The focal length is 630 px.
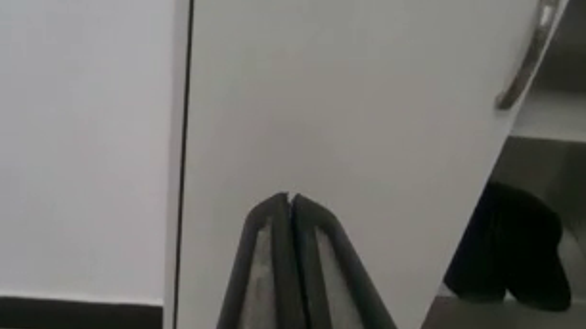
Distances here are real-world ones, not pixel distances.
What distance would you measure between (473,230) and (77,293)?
1.815ft

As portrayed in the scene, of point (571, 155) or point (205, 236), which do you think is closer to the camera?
point (205, 236)

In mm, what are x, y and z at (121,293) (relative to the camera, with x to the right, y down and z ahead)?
(-253, 189, 889)

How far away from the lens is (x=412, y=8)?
0.403 meters

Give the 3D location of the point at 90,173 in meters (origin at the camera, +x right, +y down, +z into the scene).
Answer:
(-0.254, 0.011, 0.769)

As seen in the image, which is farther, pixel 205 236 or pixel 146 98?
pixel 146 98

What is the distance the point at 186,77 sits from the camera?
0.398 m

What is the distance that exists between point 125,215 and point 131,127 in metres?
0.136

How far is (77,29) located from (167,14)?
0.324 feet

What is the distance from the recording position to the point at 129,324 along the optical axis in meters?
0.908

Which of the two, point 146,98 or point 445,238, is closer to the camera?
point 445,238

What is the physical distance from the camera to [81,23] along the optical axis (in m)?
0.665

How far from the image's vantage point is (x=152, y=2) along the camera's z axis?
661 millimetres

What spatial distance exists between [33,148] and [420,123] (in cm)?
49.4

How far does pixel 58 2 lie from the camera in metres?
0.650

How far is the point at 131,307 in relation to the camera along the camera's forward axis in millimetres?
893

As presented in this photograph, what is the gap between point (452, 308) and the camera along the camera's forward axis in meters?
0.912

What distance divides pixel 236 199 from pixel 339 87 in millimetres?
112

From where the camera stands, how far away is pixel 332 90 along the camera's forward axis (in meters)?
0.426

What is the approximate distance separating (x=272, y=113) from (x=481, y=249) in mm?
387

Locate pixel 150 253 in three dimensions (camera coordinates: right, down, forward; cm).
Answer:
(-19.7, 12.2, 83.8)
